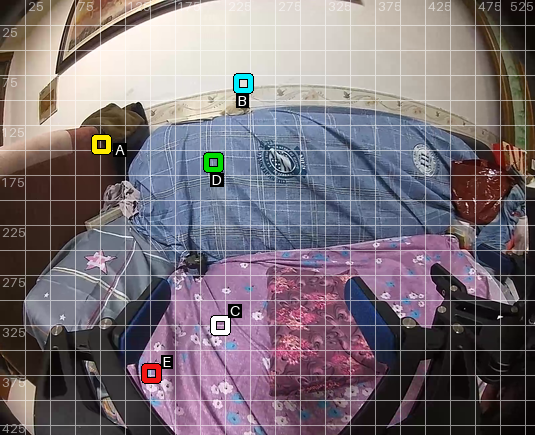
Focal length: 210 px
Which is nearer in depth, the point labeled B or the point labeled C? point labeled C
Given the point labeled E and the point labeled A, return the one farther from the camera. point labeled A
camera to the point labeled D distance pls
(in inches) 22.9
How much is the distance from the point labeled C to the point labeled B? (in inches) 33.1
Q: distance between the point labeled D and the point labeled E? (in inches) 21.7
